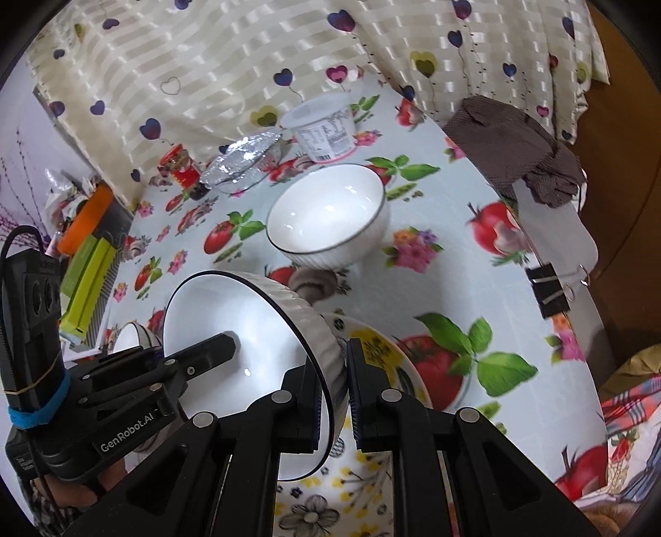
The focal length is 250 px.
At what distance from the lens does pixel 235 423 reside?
2.64 inches

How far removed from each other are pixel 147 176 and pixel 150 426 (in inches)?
31.10

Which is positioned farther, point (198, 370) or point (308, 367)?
point (198, 370)

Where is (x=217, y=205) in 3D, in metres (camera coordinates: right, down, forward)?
(-0.220, -0.147, 0.447)

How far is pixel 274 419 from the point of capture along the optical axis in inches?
2.66

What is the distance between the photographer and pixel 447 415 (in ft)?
0.22

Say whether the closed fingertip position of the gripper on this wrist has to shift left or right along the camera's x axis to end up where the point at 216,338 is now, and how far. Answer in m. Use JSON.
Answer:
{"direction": "left", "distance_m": 0.073}

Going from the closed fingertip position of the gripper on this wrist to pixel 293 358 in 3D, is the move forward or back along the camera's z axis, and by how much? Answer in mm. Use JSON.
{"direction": "forward", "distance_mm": 20}

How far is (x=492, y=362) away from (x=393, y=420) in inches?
5.49

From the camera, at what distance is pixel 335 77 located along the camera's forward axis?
45.4 cm

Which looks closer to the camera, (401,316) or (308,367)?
(308,367)

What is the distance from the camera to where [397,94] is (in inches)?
13.53

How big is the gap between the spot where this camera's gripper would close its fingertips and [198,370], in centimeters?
8.2

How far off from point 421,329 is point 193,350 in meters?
0.17

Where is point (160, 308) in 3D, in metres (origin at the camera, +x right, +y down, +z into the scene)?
(-0.284, 0.047, 0.356)

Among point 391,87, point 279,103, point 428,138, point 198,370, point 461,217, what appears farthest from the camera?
point 279,103

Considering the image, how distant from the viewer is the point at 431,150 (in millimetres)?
293

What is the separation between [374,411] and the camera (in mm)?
73

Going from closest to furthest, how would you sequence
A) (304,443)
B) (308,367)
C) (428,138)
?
(304,443) < (308,367) < (428,138)

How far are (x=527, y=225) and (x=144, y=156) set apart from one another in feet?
3.22

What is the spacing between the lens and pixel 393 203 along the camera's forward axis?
278mm

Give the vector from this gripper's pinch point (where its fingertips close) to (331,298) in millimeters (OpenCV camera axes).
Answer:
(1, -19, 116)

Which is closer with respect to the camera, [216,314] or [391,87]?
[216,314]

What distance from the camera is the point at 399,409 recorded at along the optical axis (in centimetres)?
7.0

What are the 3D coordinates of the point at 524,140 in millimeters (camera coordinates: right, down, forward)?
(430, -310, 374)

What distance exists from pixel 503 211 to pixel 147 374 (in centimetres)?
32.1

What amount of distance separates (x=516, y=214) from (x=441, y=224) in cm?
34.1
